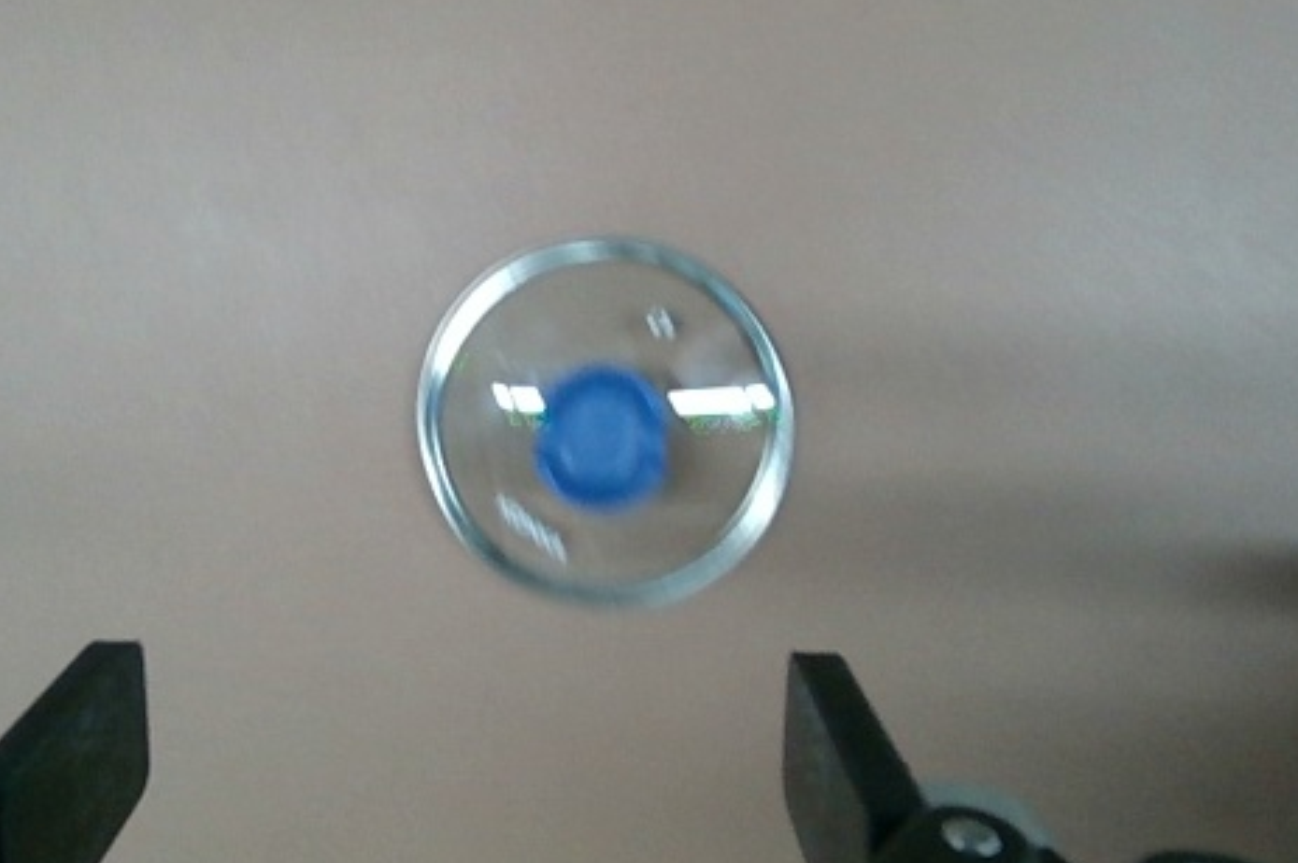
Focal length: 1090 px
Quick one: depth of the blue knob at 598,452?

0.455 m

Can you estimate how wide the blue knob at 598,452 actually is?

0.053 m

